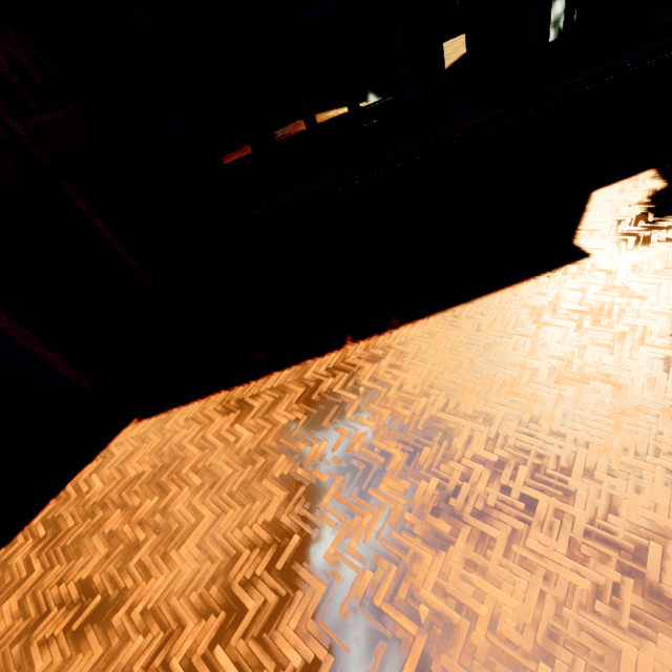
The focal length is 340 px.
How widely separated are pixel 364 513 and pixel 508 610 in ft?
4.69

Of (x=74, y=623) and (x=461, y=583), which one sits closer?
(x=461, y=583)

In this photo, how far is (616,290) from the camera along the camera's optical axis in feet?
14.8

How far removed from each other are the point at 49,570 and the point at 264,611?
3.22 meters

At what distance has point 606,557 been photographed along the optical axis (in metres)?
2.75

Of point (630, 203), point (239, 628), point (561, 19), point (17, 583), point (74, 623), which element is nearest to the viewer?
point (239, 628)

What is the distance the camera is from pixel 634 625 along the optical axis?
245cm

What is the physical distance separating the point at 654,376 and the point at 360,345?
3510 millimetres

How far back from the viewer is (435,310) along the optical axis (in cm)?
539

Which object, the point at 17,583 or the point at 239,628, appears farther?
the point at 17,583

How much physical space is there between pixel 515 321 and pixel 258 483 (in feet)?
13.4

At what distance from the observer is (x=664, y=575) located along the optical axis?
257cm

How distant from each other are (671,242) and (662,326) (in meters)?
1.75

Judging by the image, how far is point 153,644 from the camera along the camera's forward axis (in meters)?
3.38

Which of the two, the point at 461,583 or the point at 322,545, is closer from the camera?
the point at 461,583

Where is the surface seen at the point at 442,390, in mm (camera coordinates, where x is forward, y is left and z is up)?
(4328, -1373, -697)

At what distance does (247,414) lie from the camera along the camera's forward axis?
5.14m

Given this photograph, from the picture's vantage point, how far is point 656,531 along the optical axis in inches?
108

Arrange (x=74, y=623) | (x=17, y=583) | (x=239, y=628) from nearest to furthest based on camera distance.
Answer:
(x=239, y=628) → (x=74, y=623) → (x=17, y=583)

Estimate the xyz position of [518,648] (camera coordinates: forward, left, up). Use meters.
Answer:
(2.56, -1.39, -2.38)

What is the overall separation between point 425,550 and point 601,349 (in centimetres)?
310

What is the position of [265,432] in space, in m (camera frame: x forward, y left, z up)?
(4.79, 1.01, -1.37)

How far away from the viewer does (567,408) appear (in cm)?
366
